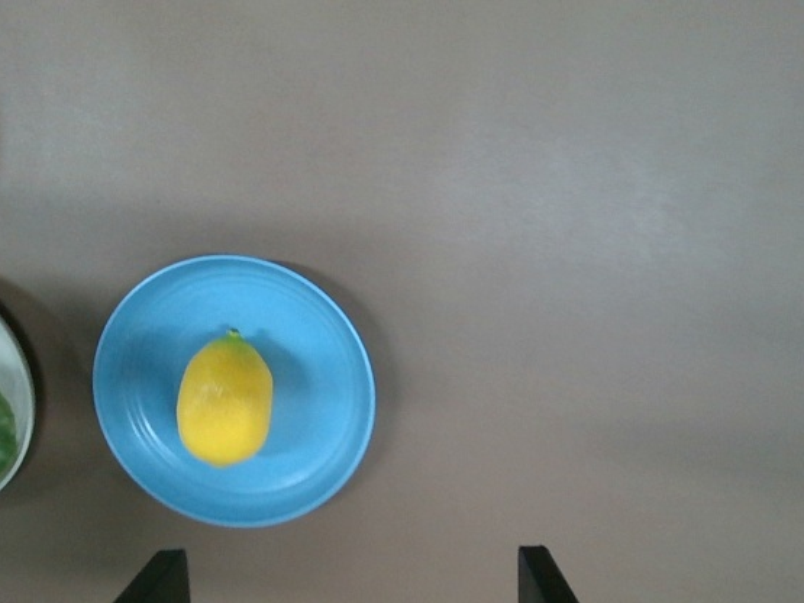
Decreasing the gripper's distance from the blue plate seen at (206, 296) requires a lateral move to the left.
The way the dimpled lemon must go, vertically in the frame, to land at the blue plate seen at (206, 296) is up.
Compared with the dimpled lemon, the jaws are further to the right in the image.
